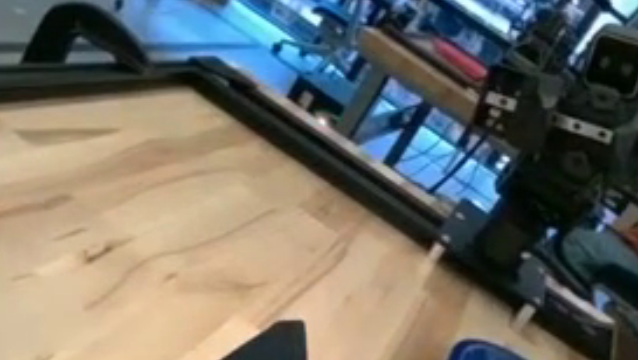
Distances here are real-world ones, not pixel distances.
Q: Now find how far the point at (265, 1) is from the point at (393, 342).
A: 14.3 feet
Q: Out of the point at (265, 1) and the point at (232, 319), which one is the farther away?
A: I think the point at (265, 1).
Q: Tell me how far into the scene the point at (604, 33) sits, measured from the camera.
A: Around 1.9 feet.
